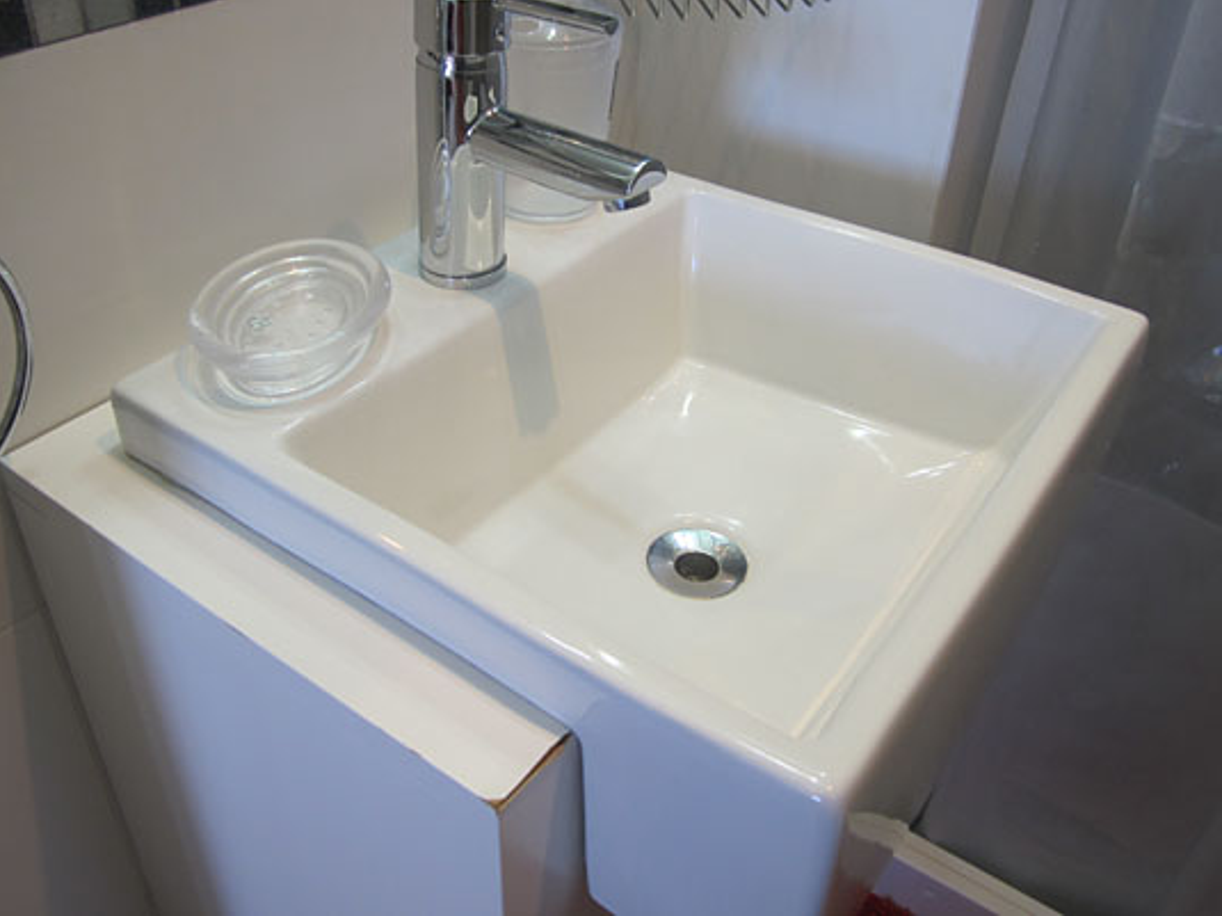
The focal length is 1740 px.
farthest of the sink bowl interior @ column 713, row 435 and point column 245, row 647 ... sink bowl interior @ column 713, row 435
estimated 3D distance, the chrome faucet @ column 494, row 131 to the glass soap dish @ column 288, row 318 (centimetres) ... 13.9
Distance (the sink bowl interior @ column 713, row 435, point column 245, row 647) (centimetres) ... 32.8
the glass soap dish @ column 288, row 318 camera depth (centimetres) ... 87.0
distance from camera to the chrome faucet @ column 494, row 131 (centimetres) ... 84.7
